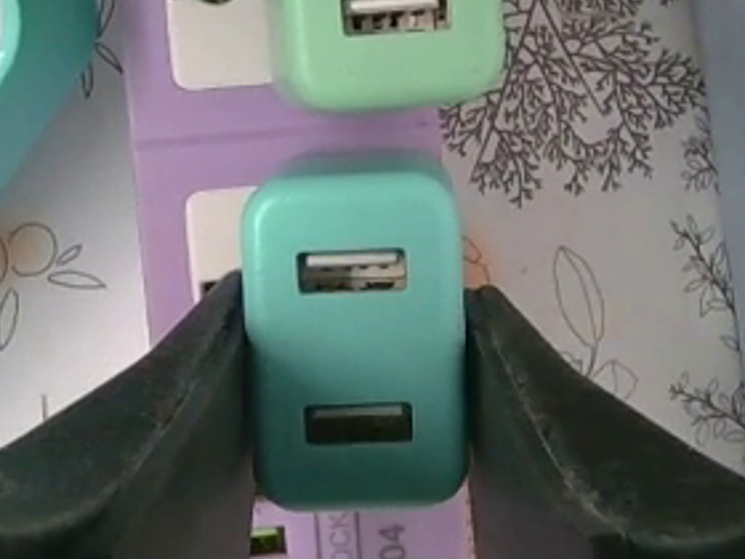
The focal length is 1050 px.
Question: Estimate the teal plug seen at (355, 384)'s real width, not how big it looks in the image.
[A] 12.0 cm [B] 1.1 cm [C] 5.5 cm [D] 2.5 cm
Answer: [D] 2.5 cm

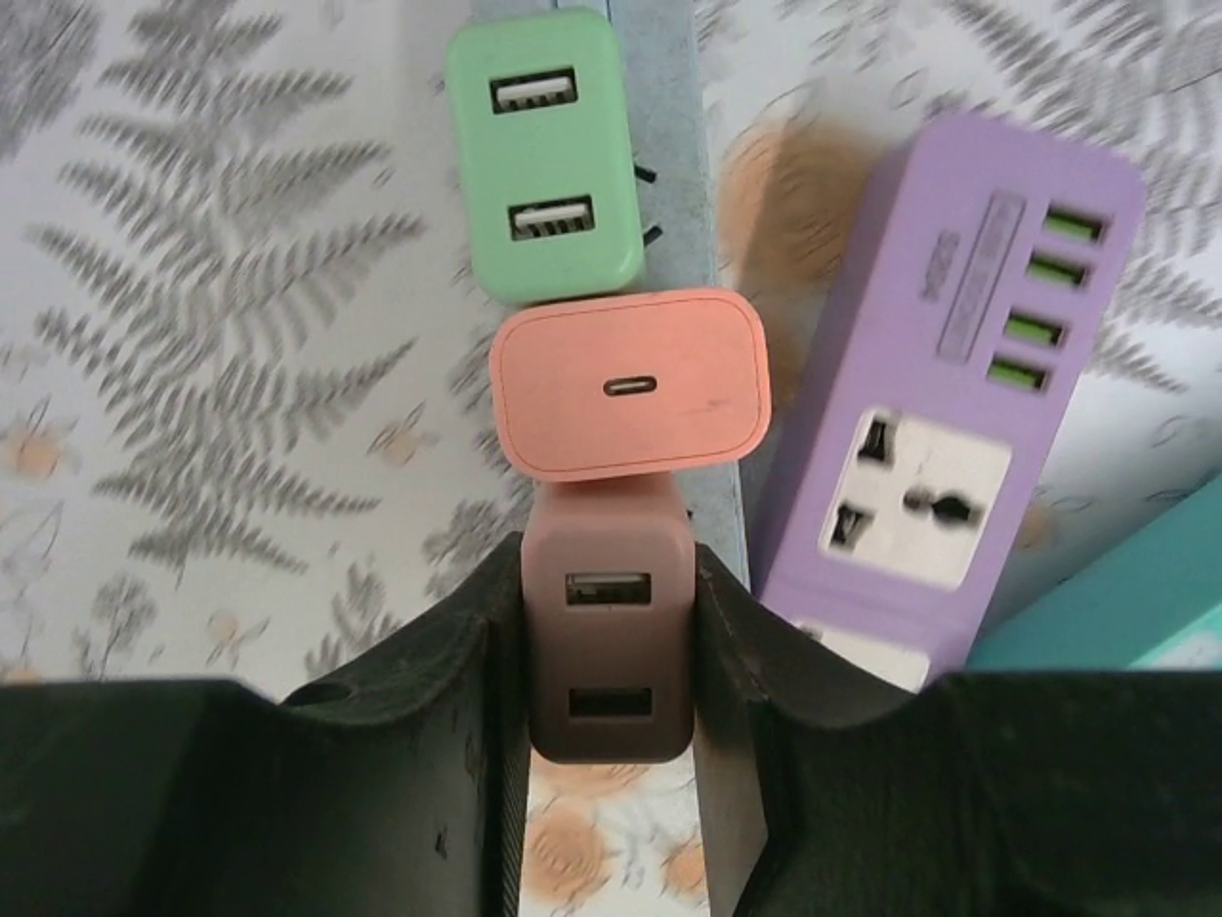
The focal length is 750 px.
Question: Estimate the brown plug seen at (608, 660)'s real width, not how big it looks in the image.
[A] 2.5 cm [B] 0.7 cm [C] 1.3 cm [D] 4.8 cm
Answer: [A] 2.5 cm

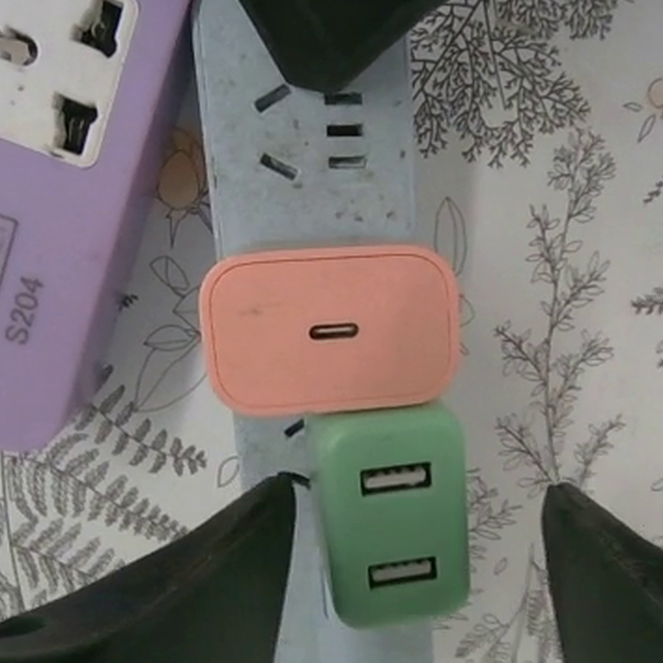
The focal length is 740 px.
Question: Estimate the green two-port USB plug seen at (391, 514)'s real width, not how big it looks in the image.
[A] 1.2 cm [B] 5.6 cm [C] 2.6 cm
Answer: [C] 2.6 cm

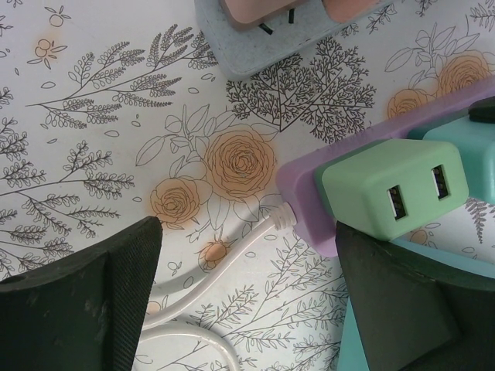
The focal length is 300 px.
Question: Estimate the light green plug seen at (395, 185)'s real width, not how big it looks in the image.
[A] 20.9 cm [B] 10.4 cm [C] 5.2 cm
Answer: [C] 5.2 cm

